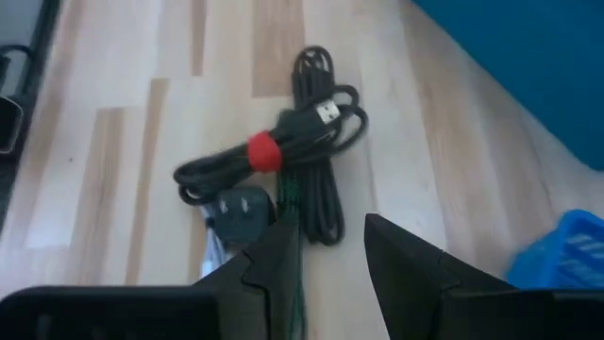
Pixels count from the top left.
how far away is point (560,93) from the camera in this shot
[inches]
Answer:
Its depth is about 8.1 inches.
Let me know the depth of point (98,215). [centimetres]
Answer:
Depth: 22.2 centimetres.
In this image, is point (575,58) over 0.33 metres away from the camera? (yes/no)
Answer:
no
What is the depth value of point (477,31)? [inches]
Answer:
Estimated at 9.3 inches.
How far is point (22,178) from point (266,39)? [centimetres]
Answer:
That's roughly 22.4 centimetres.
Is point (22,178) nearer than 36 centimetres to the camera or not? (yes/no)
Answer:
yes
